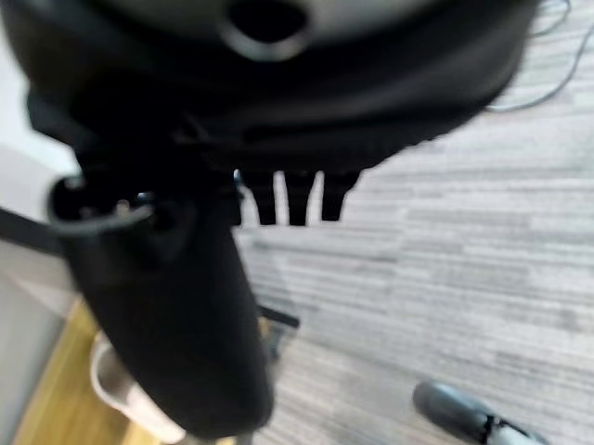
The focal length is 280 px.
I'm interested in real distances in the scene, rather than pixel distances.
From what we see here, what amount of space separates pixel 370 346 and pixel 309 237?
287mm

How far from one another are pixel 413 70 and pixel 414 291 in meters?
0.562

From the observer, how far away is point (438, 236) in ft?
1.829

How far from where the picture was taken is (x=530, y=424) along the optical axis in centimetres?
39.9

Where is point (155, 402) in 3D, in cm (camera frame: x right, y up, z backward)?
(-4.3, -5.4, -8.6)

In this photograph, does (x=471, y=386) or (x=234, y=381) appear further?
(x=471, y=386)

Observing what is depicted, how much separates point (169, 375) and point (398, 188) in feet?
2.088

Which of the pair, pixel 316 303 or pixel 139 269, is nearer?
pixel 139 269

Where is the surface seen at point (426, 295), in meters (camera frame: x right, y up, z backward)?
(0.254, -0.123, -0.530)

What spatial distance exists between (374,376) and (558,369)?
0.281 meters

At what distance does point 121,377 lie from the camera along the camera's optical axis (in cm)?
39.5

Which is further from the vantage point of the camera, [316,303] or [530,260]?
[316,303]

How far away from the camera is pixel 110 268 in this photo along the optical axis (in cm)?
6.3

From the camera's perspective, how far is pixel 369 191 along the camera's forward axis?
668 mm

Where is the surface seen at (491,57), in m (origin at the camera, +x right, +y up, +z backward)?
(0.032, 0.028, -0.044)

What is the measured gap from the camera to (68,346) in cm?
43.1

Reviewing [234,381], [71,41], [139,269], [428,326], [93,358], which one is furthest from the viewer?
[428,326]

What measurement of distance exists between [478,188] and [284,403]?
598 millimetres

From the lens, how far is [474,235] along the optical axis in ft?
1.735

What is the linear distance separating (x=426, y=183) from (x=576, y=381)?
0.413 metres

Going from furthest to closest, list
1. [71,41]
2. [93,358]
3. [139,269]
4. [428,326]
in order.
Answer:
[428,326] → [93,358] → [139,269] → [71,41]

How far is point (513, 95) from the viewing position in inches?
22.97

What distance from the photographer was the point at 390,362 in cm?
51.6
